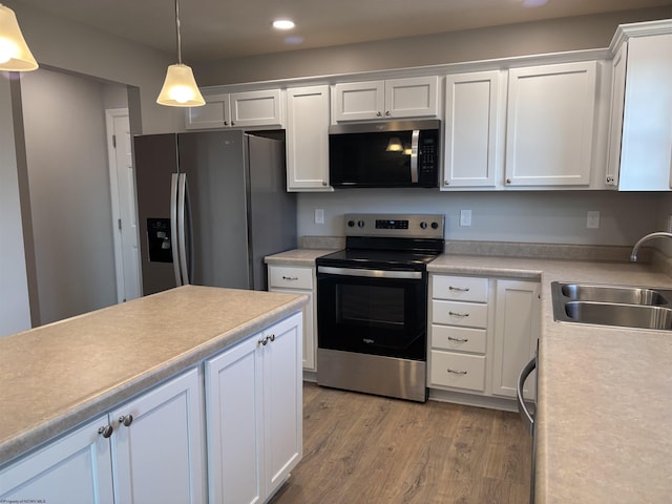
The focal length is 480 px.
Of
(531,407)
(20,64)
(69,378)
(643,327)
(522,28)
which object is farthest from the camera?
(522,28)

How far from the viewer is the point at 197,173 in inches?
128

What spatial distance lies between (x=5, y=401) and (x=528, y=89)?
9.64 feet

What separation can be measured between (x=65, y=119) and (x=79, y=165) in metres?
0.41

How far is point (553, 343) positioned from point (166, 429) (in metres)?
1.15

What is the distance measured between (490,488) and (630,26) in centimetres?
229

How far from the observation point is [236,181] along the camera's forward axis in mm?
3158

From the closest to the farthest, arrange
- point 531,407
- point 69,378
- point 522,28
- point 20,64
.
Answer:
point 69,378 < point 20,64 < point 531,407 < point 522,28

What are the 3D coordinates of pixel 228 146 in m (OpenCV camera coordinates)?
(-0.71, -0.69, 3.15)

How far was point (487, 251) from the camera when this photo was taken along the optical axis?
131 inches

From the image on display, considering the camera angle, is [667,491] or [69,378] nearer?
[667,491]

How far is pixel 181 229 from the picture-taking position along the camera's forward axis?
327cm

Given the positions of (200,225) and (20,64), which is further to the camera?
(200,225)

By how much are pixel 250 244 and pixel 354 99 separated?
4.03ft

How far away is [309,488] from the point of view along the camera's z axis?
2.19 m

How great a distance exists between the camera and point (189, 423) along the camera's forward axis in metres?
1.46

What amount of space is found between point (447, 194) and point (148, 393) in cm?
262

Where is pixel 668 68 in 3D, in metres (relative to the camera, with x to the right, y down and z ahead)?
(1.60, -0.88, 2.30)

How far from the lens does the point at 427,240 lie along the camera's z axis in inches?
134

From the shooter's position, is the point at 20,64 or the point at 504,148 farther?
the point at 504,148

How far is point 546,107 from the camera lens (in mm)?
2861

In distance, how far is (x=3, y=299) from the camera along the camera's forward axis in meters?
2.82

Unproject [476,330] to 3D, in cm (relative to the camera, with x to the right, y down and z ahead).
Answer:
(85, 48, 292)
